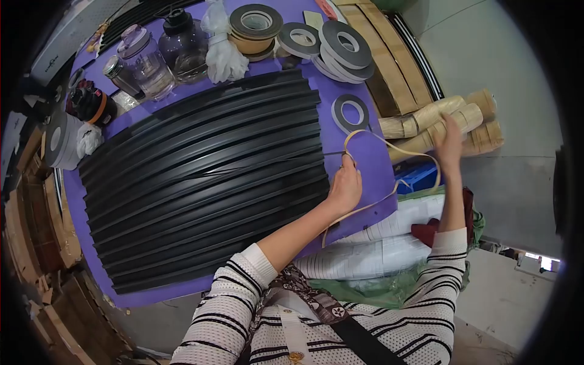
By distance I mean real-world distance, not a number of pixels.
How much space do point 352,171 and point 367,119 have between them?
0.303 m

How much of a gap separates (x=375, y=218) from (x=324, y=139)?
1.016ft

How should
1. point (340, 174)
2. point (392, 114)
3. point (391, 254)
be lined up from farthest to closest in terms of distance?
point (392, 114)
point (391, 254)
point (340, 174)

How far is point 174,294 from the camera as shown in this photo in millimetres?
444

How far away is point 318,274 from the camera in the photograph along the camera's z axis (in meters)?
0.939

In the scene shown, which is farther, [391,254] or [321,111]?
[391,254]

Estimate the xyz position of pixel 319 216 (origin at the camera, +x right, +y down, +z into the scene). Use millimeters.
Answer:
(61, 40, 301)

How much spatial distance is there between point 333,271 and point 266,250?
75.2 cm

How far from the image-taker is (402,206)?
0.721 metres

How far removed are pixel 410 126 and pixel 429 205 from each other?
542 millimetres

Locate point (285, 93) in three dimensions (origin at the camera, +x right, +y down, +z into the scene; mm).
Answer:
(9, -266, 452)

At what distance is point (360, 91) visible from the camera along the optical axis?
51.9cm

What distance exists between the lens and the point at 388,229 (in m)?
0.797

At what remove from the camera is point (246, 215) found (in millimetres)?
458

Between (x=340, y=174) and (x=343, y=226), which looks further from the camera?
(x=343, y=226)

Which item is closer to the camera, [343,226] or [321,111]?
[321,111]

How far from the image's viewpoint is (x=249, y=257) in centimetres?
26.3

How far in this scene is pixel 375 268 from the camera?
78.7 cm

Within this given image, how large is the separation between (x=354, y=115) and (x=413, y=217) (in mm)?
542

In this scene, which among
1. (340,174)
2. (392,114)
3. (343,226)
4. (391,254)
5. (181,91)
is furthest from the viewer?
(392,114)

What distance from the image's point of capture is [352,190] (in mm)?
308

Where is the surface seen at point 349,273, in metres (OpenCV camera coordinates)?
(0.343, 0.414, 0.851)

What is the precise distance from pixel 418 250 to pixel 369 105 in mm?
700
